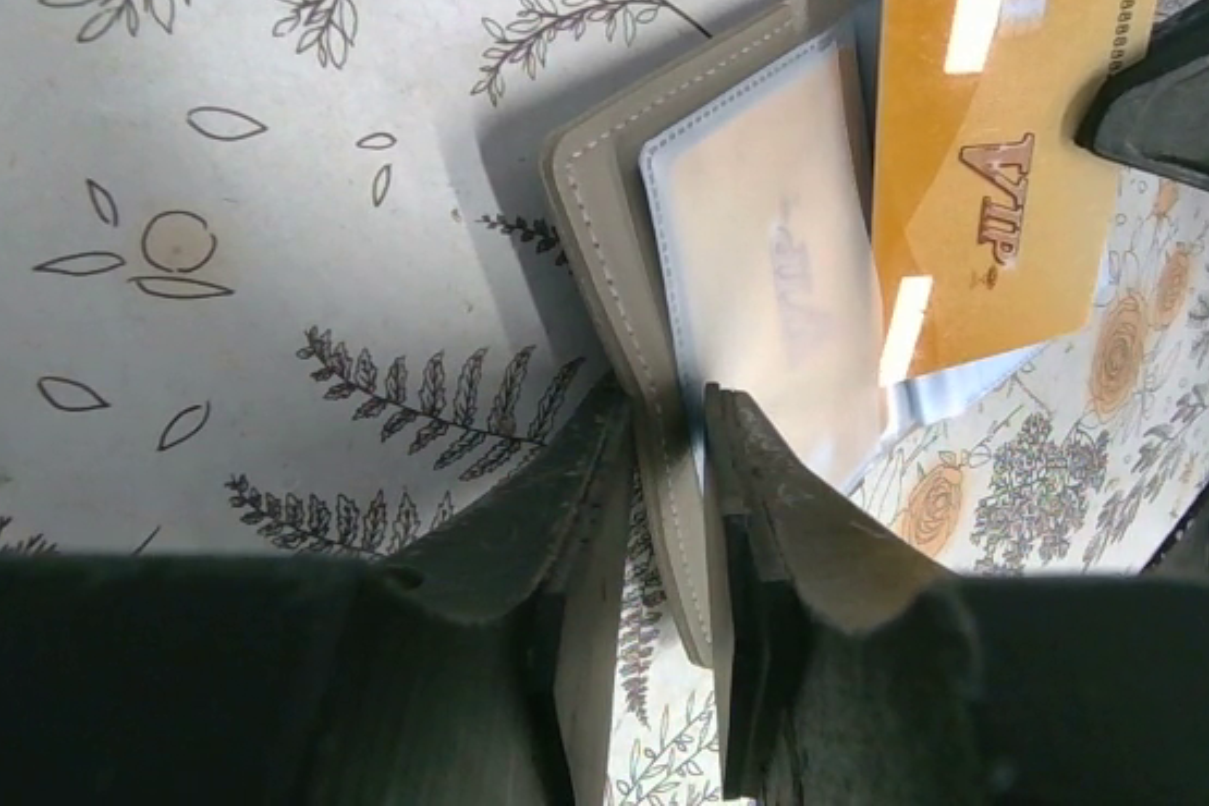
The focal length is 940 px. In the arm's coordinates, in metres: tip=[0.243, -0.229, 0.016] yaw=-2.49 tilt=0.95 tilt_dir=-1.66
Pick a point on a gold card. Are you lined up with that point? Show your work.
Gold card: pixel (1022, 20)
Going straight down, the gripper lands at: (670, 410)
Error right in the image ≈ 0.059 m
Error up in the image ≈ 0.062 m
Image right, in the arm's axes = (cos(yaw), sin(yaw)) = (cos(-2.49), sin(-2.49)) = (-0.795, -0.606)
Image up, in the arm's axes = (-sin(yaw), cos(yaw)) = (0.606, -0.795)
Move = error right · image right + error up · image up = 0.059 · (-0.795, -0.606) + 0.062 · (0.606, -0.795) = (-0.009, -0.085) m
Target = tip + move = (0.243, -0.229) + (-0.009, -0.085) = (0.234, -0.314) m
Distance to move = √((-0.009)² + (-0.085)²) = 0.085 m
Lined up (within 0.02 m)? 0.085 ≥ 0.02, so no
